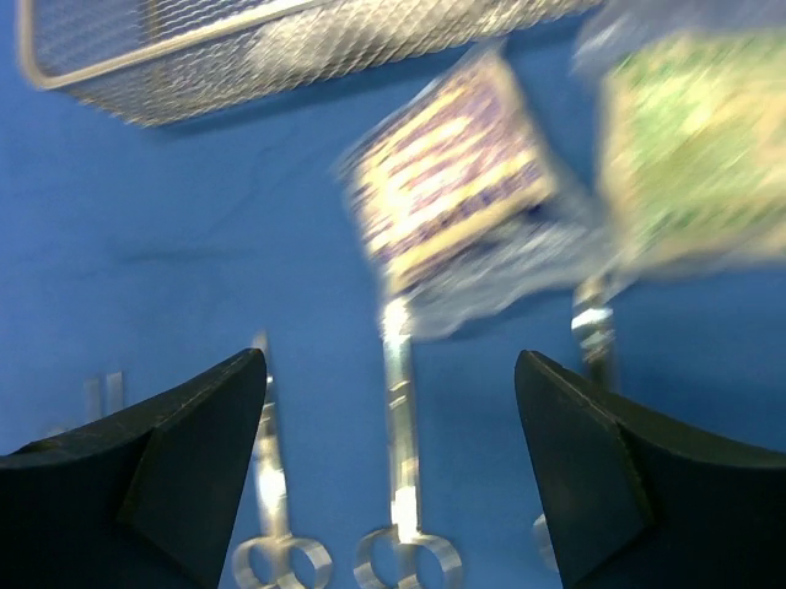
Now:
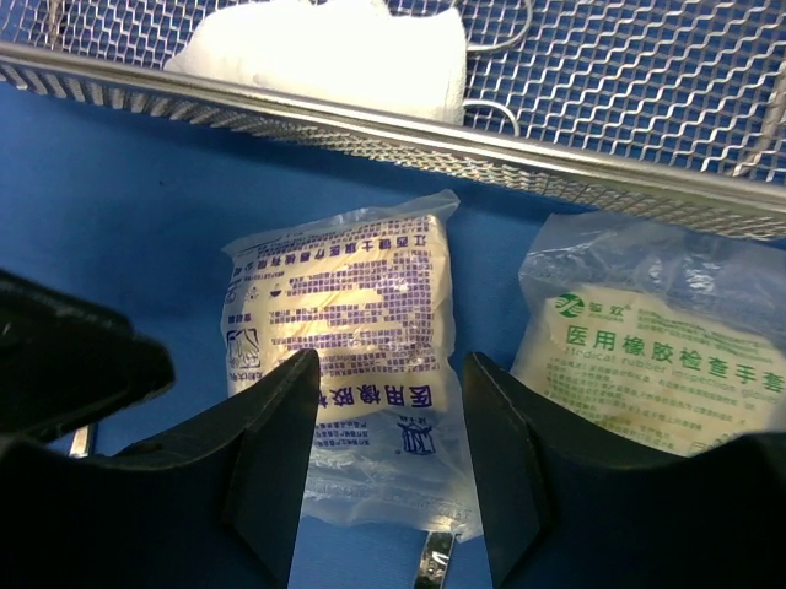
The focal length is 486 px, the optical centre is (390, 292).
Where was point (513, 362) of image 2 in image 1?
[597, 147]
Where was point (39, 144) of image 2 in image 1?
[165, 166]
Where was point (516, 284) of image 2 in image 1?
[574, 92]
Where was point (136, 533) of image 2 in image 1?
on the gripper
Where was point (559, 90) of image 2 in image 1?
out of view
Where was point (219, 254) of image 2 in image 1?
[325, 182]
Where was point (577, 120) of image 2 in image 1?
out of view
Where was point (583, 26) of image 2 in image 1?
out of view
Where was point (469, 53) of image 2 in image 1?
out of view
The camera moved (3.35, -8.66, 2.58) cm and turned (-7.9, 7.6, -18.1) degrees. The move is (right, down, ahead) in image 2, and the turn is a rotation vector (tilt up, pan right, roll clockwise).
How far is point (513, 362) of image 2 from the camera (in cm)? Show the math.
Same point in image 1: (597, 147)
Lens distortion: small
With the camera's turn undone = (597, 147) rotated by (7.9, -7.6, 18.1) degrees = (576, 144)
Shift in y = 144 - 362 = -218 px
Pixels from centre = 144 - 292 = -148 px
Depth = (focal length * move down - pixels from centre * move ahead) / shift = (486 * (-8.66) - (-148) * 2.58) / (-218) = (-4208.76 - (-381.84)) / (-218) = -3826.92 / (-218) = 17.6 cm
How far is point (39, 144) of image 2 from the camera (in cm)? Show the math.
Same point in image 1: (165, 166)
Lens distortion: small
With the camera's turn undone = (165, 166) rotated by (7.9, -7.6, 18.1) degrees = (136, -4)
Shift in y = -4 - 144 = -148 px
Pixels from centre = -4 - 292 = -296 px
Depth = (focal length * move down - pixels from centre * move ahead) / shift = (486 * (-8.66) - (-296) * 2.58) / (-148) = (-4208.76 - (-763.68)) / (-148) = -3445.08 / (-148) = 23.3 cm
